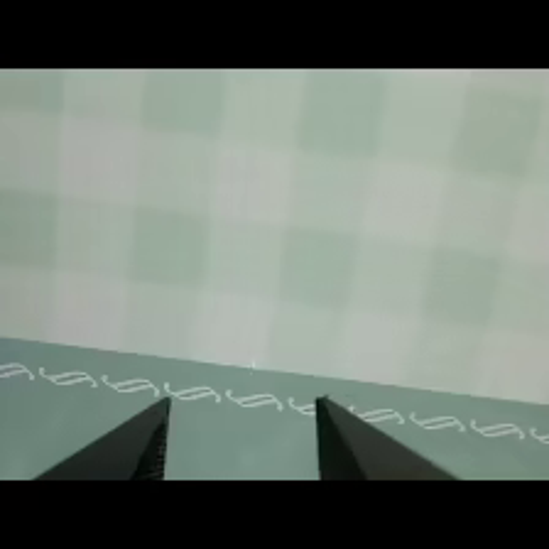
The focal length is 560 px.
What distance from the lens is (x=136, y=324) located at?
0.309 metres

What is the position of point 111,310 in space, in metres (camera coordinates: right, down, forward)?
(-0.069, 0.002, 0.307)

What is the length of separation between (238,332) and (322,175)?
95 millimetres

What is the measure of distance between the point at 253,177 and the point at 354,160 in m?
0.053

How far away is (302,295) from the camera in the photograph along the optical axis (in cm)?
30.6

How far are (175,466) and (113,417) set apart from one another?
46 mm

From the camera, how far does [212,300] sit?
1.005ft

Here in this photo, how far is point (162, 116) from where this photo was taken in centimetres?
28.5

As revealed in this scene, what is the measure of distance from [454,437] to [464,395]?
25mm

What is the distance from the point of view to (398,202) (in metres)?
0.295

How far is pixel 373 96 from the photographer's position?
0.284 m

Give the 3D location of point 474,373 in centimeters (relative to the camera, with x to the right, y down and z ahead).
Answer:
(13.1, 3.8, 31.3)

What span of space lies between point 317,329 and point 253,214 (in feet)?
0.237

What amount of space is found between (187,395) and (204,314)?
0.159 feet

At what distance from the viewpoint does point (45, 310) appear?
1.008ft

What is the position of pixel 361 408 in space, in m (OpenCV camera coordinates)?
(0.070, 0.058, 0.320)

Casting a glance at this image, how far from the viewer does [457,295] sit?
304mm

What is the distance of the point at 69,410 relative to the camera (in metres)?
0.321
